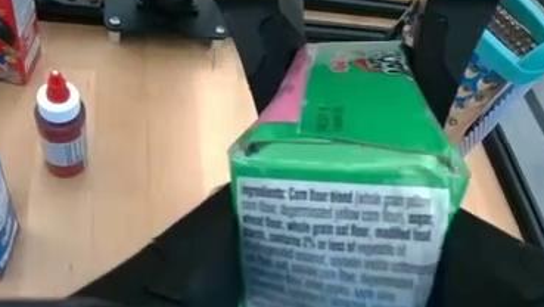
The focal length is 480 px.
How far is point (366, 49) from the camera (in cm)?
11.8
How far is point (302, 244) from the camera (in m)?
0.084
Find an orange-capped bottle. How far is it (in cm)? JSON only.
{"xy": [62, 109], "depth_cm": 32.9}
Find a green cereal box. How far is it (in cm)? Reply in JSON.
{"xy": [350, 174], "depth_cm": 7.8}
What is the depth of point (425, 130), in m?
0.086
